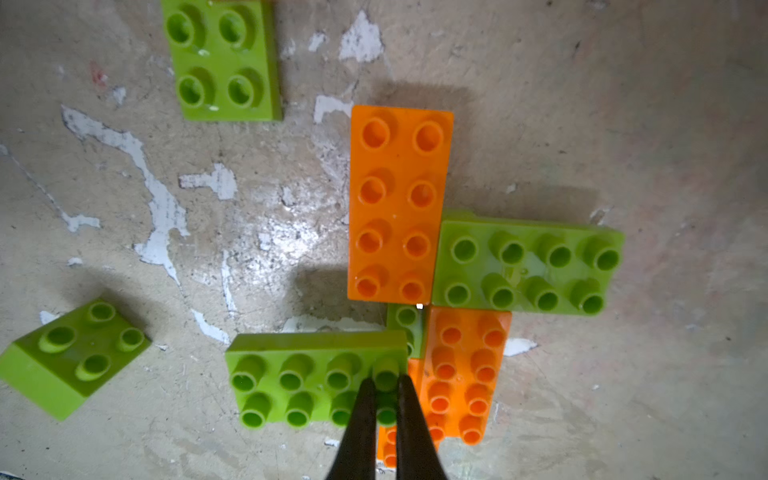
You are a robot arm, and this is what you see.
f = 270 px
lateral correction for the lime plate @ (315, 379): Left.
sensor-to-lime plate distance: 97 mm.
